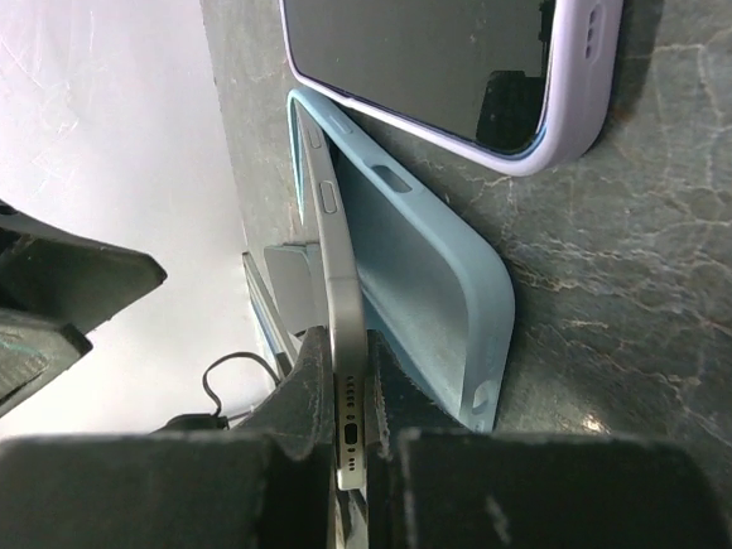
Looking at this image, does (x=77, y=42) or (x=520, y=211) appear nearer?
(x=520, y=211)

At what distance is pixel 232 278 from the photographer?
71.9 cm

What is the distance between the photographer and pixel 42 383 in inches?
6.38

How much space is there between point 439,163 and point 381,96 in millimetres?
23

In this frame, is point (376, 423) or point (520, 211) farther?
point (520, 211)

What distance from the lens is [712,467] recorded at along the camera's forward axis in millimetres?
78

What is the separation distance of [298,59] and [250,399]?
73.4cm

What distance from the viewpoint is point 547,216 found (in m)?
0.10

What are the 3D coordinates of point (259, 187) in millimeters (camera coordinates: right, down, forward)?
(-92, -75, 424)

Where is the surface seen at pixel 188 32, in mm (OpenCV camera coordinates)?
(-199, -271, 544)

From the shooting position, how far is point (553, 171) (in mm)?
94

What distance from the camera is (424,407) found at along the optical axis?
0.09 m

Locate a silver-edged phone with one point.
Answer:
(336,256)

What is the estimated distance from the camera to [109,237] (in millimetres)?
619

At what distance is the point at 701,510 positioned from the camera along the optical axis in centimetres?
3.1

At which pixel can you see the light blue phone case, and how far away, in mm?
(434, 283), 147 mm

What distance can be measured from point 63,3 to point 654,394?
614 mm

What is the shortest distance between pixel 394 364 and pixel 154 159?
576mm

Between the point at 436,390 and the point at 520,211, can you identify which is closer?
the point at 520,211
